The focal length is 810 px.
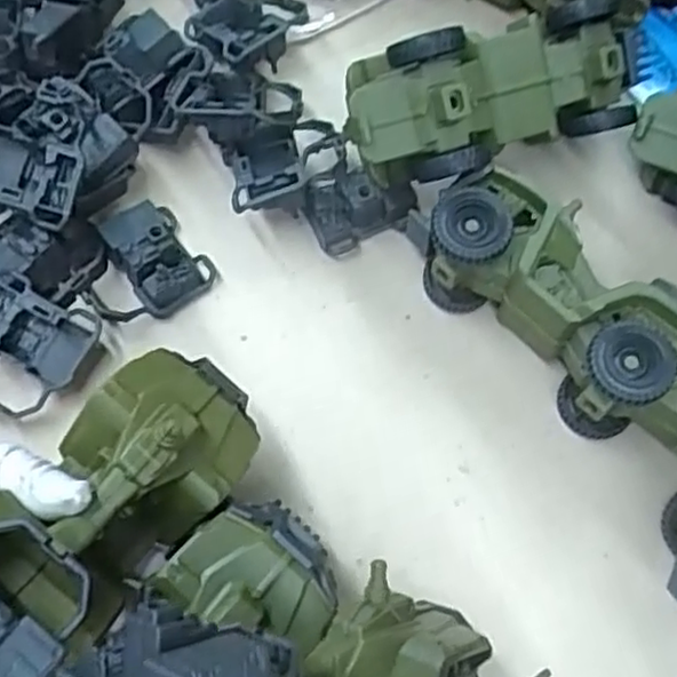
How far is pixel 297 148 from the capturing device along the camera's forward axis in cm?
53.0

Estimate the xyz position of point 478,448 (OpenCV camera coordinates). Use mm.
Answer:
(83, 66, 479)

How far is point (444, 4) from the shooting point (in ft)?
2.009

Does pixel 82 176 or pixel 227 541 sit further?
pixel 82 176

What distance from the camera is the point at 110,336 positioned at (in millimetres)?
503

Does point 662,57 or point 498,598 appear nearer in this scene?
point 498,598

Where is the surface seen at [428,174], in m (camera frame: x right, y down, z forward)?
(0.053, -0.097, 0.478)

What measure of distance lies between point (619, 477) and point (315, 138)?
28.6 cm

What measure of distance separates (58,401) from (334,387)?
0.545 ft

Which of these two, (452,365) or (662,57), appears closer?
(452,365)

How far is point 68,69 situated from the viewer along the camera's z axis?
1.689 feet

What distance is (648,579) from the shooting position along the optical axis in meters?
0.445

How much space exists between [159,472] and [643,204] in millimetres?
365

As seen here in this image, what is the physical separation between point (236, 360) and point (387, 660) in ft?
0.706

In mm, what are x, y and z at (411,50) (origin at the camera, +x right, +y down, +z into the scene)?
(41, -162, 457)

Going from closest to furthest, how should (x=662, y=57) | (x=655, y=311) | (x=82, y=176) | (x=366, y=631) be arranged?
(x=366, y=631) < (x=655, y=311) < (x=82, y=176) < (x=662, y=57)

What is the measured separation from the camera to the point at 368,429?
1.593ft

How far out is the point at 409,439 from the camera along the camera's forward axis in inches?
18.98

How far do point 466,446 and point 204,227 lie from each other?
0.726 feet

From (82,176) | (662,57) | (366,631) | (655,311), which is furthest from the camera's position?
(662,57)

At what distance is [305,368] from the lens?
50.2 cm

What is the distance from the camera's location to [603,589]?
44.7 centimetres

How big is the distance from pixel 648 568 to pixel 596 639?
4.9 centimetres
